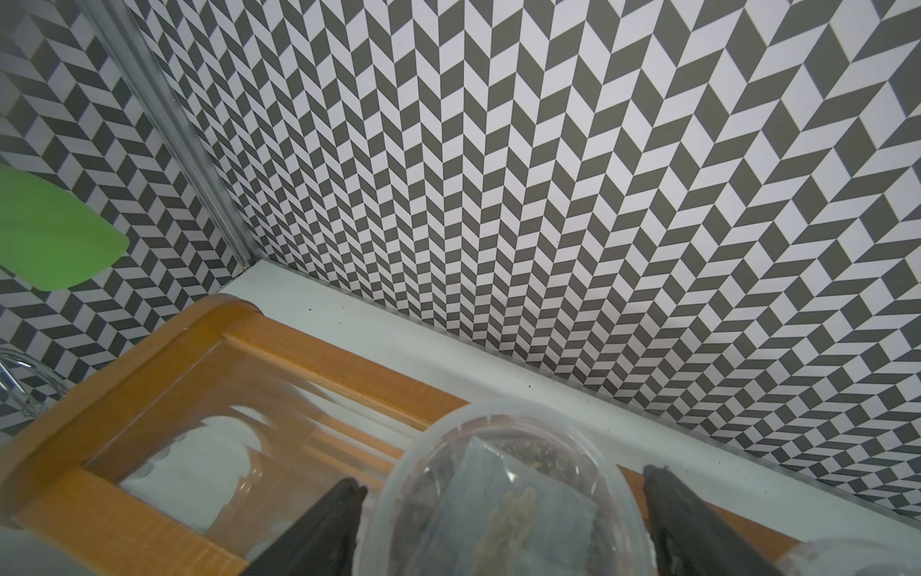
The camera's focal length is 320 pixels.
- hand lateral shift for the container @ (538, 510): Right: 1.1 centimeters
